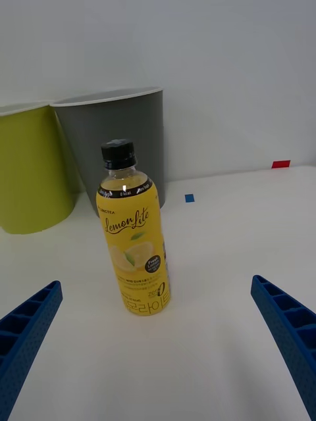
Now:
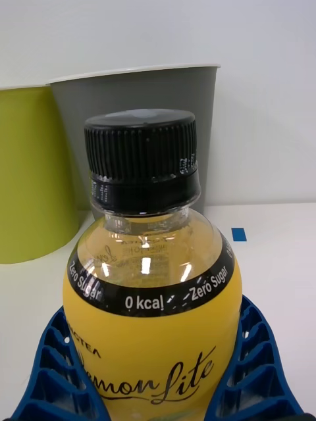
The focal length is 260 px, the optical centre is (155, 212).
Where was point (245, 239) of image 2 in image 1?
[193, 201]
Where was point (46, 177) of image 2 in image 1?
[51, 169]
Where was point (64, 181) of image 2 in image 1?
[62, 171]
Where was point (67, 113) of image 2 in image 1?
[68, 125]
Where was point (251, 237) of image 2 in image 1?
[198, 199]
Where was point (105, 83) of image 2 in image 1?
[94, 108]
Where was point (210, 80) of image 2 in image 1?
[158, 99]
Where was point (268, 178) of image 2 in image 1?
[209, 158]
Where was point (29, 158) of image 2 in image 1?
[40, 157]
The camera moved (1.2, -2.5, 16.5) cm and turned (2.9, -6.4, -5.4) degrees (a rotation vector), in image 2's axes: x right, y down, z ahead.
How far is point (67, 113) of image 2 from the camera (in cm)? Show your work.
In image 1: (68, 125)
Lens distortion: small
Corrected for the turn = (68, 125) rotated by (-2.9, 6.4, 5.4) degrees = (108, 136)
Parallax in x = 108 - 67 = 41 px
Pixels from centre = 108 - 155 = -47 px
Depth = (focal length · move right - pixels from centre · move ahead) / parallax = (260 · 1.2 - (-47) · 16.5) / 41 = (312 - (-775.5)) / 41 = 1087.5 / 41 = 26.5 cm
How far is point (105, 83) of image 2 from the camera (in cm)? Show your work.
In image 1: (94, 108)
Lens distortion: small
Corrected for the turn = (94, 108) rotated by (-2.9, 6.4, 5.4) degrees = (134, 121)
Parallax in y = 121 - 83 = 38 px
Pixels from centre = 121 - 212 = -91 px
Depth = (focal length · move down - pixels from centre · move ahead) / parallax = (260 · (-2.5) - (-91) · 16.5) / 38 = (-650 - (-1501.5)) / 38 = 851.5 / 38 = 22.4 cm
